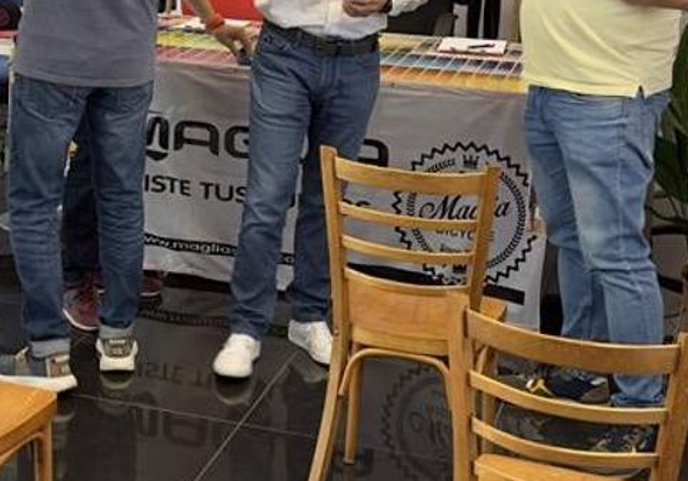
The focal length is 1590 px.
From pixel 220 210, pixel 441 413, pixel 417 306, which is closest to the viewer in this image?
pixel 417 306

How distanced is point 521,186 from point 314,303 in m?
0.73

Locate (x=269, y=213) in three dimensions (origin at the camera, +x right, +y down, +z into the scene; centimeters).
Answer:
(-21, -7, 435)

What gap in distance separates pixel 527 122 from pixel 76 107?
45.4 inches

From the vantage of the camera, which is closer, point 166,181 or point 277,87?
point 277,87

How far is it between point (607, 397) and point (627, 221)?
62cm

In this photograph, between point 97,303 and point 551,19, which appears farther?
point 97,303

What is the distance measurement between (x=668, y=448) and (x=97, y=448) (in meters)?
1.88

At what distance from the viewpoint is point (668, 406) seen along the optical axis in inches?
92.3

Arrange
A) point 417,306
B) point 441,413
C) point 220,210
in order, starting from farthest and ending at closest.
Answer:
point 220,210 → point 441,413 → point 417,306

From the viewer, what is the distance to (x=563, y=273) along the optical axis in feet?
13.4

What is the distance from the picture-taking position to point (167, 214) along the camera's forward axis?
510 centimetres

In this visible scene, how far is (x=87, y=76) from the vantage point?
4.01 metres

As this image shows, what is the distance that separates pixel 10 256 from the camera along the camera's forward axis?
540 cm

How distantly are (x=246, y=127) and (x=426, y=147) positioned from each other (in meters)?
0.58

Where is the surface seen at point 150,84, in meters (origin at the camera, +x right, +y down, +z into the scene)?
(-0.51, -0.41, 4.18)

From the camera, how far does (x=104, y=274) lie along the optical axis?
4280 mm

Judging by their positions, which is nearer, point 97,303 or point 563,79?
point 563,79

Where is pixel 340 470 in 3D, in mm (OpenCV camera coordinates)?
(-9, 555, 3855)

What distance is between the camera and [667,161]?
14.8 ft

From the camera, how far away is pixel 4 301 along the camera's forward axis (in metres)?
4.91

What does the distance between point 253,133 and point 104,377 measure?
0.78 metres

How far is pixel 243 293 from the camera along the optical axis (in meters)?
4.44
